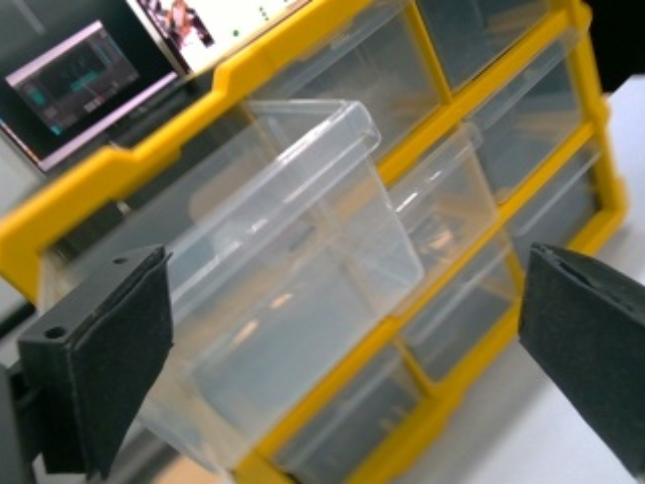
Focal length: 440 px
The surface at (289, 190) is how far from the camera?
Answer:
around 13.0 cm
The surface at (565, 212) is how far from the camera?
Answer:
around 39.1 cm
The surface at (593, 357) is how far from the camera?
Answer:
around 7.9 cm
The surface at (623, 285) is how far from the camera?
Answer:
around 7.8 cm
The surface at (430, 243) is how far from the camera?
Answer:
around 30.7 cm
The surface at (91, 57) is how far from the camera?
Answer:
around 144.2 cm
